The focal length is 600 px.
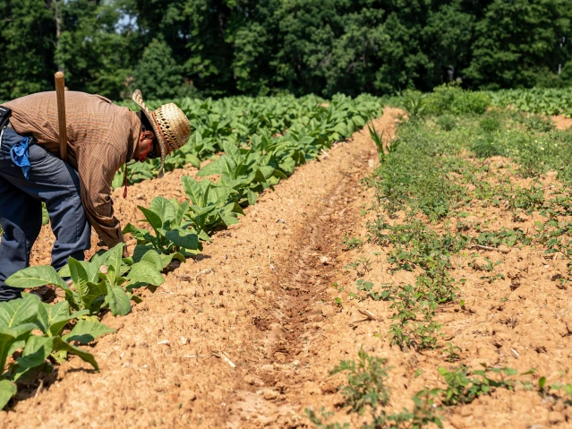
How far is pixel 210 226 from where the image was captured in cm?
590

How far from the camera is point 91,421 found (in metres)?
2.89

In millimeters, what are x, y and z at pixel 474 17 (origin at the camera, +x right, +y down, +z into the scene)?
(12036, -12576, 38874)

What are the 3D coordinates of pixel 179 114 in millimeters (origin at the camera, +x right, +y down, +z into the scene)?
(-807, -759, 4503)

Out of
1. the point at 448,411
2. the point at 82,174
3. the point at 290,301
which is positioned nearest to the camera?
the point at 448,411

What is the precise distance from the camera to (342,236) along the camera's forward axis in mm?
6248

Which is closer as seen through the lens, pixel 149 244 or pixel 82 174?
pixel 82 174

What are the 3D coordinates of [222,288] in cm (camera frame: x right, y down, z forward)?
(-48, 56, 448)

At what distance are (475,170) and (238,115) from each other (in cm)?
662

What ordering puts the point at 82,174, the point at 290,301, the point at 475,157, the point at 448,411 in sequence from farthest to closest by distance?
the point at 475,157 → the point at 290,301 → the point at 82,174 → the point at 448,411

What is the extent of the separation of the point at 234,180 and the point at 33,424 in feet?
13.2

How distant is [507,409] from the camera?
290 cm

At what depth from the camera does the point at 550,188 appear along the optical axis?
22.3ft

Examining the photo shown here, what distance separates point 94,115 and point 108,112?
0.11 m

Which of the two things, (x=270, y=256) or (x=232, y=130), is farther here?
(x=232, y=130)

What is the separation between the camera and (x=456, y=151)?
9531 mm

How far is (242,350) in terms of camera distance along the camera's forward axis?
12.9 ft

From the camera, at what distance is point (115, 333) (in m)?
3.66

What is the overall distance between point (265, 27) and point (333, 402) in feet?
131

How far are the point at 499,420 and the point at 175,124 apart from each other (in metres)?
2.96

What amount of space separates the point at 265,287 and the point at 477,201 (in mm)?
2974

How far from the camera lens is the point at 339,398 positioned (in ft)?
10.5

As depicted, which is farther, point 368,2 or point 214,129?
point 368,2
